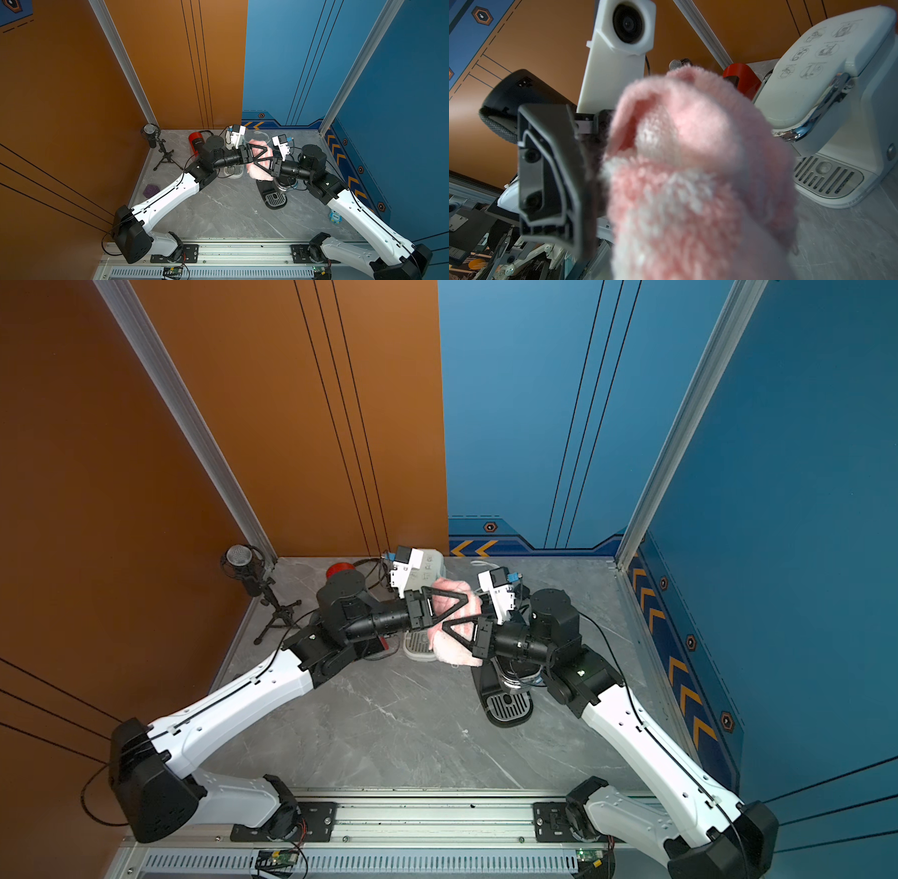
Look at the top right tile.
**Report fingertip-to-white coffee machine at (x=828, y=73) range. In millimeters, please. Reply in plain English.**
Roughly 239 mm.

